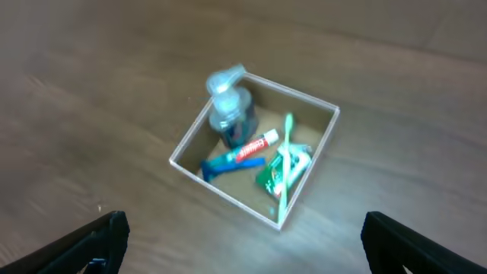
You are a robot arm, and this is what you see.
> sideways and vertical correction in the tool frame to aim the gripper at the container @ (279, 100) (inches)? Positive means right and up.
(2.5, -1.9)
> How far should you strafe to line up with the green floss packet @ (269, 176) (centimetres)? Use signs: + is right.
4.5
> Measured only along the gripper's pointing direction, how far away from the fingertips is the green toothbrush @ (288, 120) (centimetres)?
34.1
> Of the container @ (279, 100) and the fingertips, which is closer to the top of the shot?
the container @ (279, 100)
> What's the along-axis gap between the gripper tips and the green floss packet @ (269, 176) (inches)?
10.6
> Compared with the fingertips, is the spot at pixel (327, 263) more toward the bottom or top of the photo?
bottom
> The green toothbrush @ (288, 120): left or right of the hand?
right
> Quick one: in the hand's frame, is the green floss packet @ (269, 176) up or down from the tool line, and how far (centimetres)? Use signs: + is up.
-15.6
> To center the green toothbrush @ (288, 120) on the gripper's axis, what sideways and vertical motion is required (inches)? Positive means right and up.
(3.2, -3.4)
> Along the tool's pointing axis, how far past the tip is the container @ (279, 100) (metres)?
0.336
